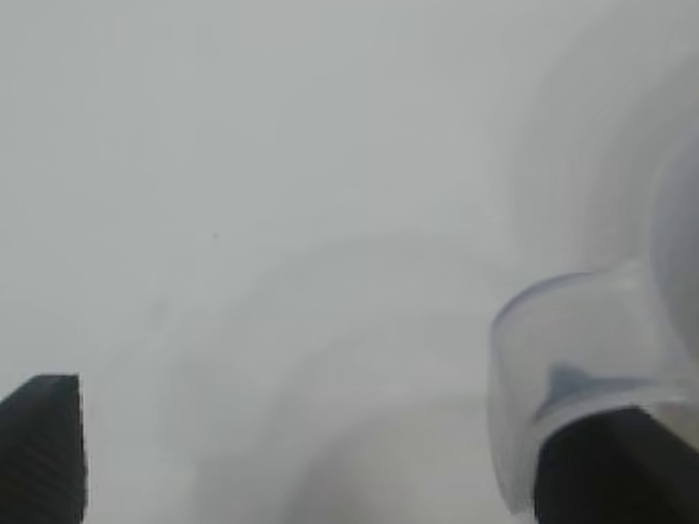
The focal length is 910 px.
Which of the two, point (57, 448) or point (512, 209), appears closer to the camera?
point (57, 448)

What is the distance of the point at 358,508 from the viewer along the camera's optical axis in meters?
0.18

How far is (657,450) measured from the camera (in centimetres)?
9.8

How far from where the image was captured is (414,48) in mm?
271

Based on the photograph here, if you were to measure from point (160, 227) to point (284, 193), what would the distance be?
0.03 meters

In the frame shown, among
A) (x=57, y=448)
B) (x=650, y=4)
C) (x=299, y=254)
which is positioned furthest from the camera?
(x=650, y=4)

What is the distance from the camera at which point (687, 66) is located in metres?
0.25

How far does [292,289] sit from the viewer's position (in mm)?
215

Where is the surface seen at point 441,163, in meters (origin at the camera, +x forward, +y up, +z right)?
(0.237, 0.026, 0.024)

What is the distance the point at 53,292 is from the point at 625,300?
0.441 ft

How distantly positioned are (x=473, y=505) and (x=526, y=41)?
0.477 ft

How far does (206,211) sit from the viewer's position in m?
0.24

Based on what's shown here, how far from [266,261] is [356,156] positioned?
4.1cm

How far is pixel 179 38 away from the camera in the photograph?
29.1 cm

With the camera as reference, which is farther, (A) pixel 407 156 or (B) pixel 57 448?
(A) pixel 407 156

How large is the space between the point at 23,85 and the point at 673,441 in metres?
0.24

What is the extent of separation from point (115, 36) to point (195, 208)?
9.2cm

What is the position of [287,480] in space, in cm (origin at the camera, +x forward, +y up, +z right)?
(18.4, -4.3, -1.2)

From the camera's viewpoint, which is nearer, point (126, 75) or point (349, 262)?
point (349, 262)

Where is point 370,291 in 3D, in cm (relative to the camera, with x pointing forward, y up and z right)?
(21.2, -0.7, 0.5)

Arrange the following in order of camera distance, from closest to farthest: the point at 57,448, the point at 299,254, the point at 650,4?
the point at 57,448
the point at 299,254
the point at 650,4

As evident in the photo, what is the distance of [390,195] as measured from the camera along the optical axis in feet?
0.76

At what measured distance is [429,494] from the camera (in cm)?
17.8
